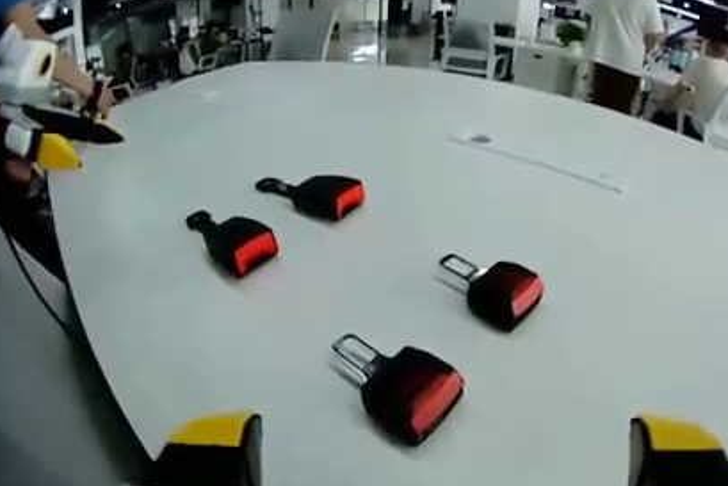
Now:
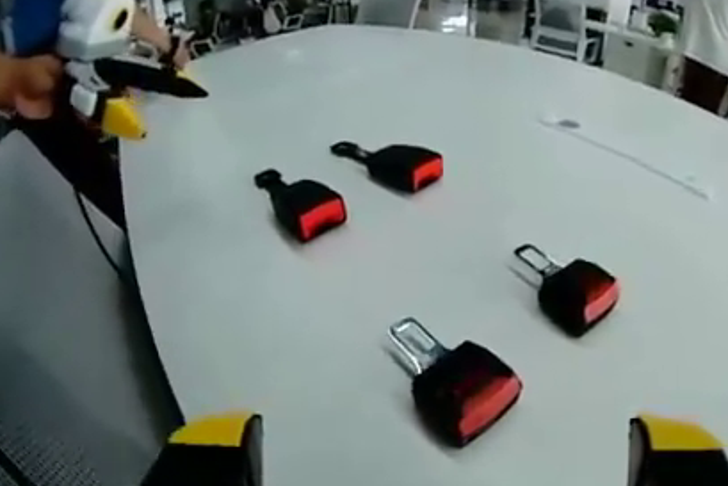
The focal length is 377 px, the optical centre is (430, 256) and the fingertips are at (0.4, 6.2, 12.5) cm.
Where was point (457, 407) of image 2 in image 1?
[407, 406]
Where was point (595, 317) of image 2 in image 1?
[523, 312]
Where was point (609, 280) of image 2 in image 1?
[531, 276]
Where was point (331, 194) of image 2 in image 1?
[262, 229]
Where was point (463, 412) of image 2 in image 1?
[413, 409]
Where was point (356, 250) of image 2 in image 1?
[290, 278]
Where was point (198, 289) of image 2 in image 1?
[144, 332]
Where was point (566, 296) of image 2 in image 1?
[493, 296]
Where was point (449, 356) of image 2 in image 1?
[391, 363]
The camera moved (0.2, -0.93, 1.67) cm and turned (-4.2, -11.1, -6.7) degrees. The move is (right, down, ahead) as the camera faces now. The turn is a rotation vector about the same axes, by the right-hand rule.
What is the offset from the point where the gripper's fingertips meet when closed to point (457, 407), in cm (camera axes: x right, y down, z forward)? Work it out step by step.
Match in image 1: (407, 406)
Lens distortion: small
Corrected for the turn = (407, 406) rotated by (4.2, 11.1, 6.7) degrees = (464, 376)
Shift in y = 376 - 407 = -31 px
Pixels from centre = 376 - 256 = 120 px
Depth = (focal length × move down - pixels from centre × move ahead) / shift = (377 × (-0.93) - 120 × 1.67) / (-31) = (-350.61 - 200.4) / (-31) = -551.01 / (-31) = 17.8 cm
Right of the camera ≈ 1.4 cm
Down from the camera ≈ 7.6 cm
Offset = (right, down, depth) - fingertips = (1.4, 7.6, 17.8) - (0.4, 6.2, 12.5) = (1.0, 1.4, 5.3) cm
Between the fingers? no
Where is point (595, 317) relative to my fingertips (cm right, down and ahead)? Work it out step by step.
Match in image 1: (523, 312)
Lens distortion: too large to triangulate
Estimated depth ≈ 23.6 cm
Right of the camera ≈ 11.2 cm
Down from the camera ≈ 4.2 cm
Offset = (right, down, depth) - fingertips = (11.2, 4.2, 23.6) - (0.4, 6.2, 12.5) = (10.8, -2.0, 11.1) cm
Between the fingers? no
